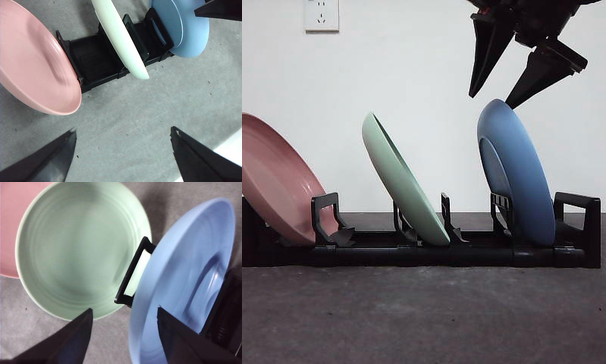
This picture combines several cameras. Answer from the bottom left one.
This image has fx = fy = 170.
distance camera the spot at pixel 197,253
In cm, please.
That's 19.4 cm.
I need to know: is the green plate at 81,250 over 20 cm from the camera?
Yes
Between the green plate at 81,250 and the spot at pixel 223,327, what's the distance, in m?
approx 0.231 m
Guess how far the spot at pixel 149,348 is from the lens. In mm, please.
About 166 mm.
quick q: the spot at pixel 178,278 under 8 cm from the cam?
No
